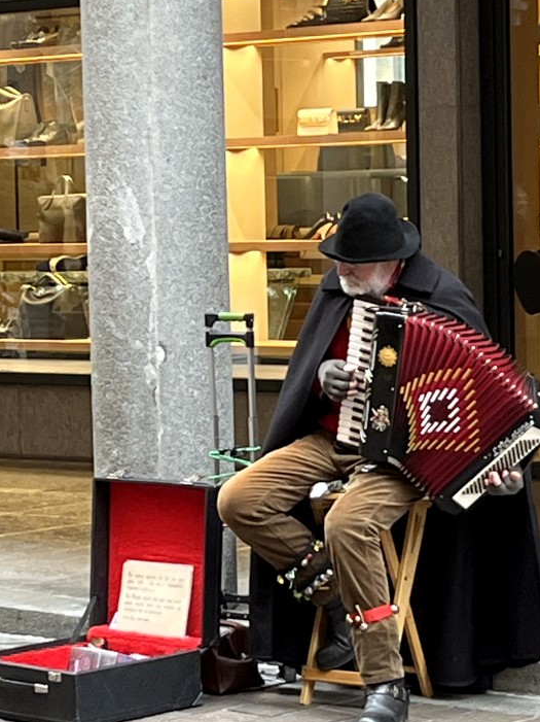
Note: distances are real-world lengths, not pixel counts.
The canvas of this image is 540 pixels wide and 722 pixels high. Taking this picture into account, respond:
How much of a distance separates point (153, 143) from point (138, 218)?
0.26 metres

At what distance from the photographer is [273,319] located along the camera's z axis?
402 inches

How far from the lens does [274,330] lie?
10.2m

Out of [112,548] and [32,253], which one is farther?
[32,253]

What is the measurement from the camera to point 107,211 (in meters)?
7.11

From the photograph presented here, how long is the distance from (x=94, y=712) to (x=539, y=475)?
14.6 ft

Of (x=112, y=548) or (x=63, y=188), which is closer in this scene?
(x=112, y=548)

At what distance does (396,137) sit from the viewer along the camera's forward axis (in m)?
10.1

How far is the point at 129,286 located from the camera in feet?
23.3

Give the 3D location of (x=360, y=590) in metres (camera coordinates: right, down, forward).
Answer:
(0.27, 0.68, 6.10)

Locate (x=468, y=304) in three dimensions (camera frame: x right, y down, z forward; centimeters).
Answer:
(61, -17, 627)

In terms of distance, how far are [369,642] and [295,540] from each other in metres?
0.40

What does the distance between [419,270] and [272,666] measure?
1588mm

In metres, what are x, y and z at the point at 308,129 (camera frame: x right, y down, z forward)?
(0.19, -1.17, 10.39)

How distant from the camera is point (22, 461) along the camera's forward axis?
471 inches

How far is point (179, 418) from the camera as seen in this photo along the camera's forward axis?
7135 millimetres

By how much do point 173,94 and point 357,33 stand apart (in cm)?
328

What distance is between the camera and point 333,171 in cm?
1037

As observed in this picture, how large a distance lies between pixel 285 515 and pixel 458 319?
82cm

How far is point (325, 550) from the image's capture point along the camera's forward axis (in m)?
6.27

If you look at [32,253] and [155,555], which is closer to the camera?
[155,555]
